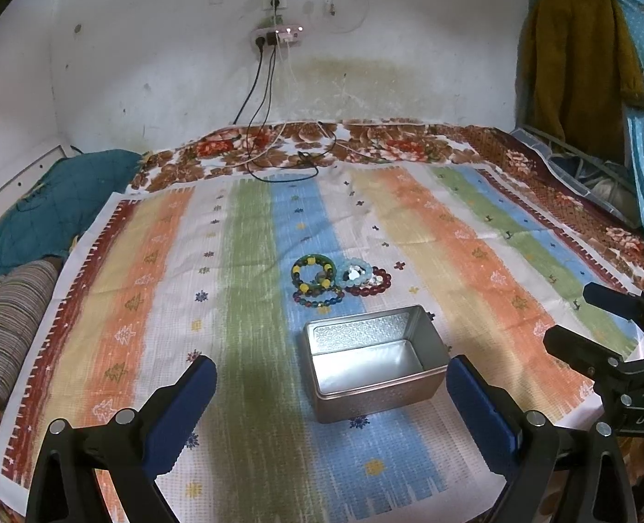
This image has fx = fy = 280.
How far does the camera sit from the spot at column 416, row 296? Tell me briefly.
Somewhere near 41.6 cm.

whats closer to the camera the spot at column 526, row 347 or the floral bedspread at column 372, row 149
Answer in a sentence.
It looks like the spot at column 526, row 347 is nearer.

What is the distance between the camera and the striped cloth at column 252, row 460? Answer in a sentence.
The camera is 22.7 cm from the striped cloth at column 252, row 460.

camera to the spot at column 384, row 298 distance pls
Tell me briefly.
Maybe 41.8 cm.

Compare the depth of the spot at column 399, row 46 and the spot at column 305, row 294. Which is farther? Answer in a sentence.
It's the spot at column 399, row 46.

Find out if the spot at column 201, row 246 is farther than 100 cm from the camera
no

the depth at the spot at column 342, row 518? Answer in a sentence.
Its depth is about 17.5 cm.

